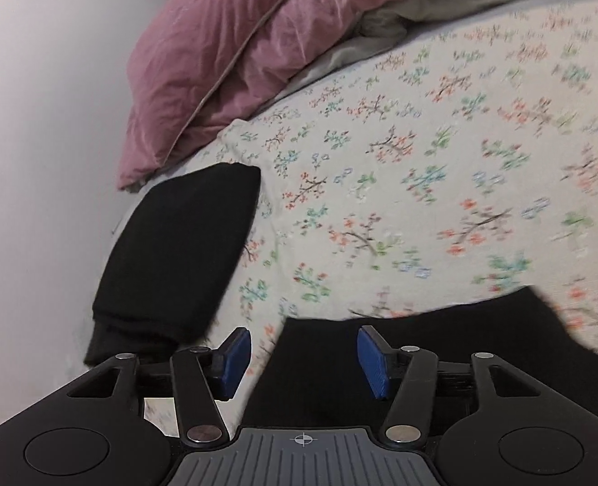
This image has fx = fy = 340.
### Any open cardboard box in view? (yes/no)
No.

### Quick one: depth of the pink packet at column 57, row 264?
Not in view.

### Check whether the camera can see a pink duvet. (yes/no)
Yes.

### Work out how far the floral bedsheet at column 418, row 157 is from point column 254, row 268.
Approx. 21.6 centimeters.

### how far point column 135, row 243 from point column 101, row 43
Approx. 143.2 centimeters.

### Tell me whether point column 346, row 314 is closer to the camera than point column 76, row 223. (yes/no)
Yes.

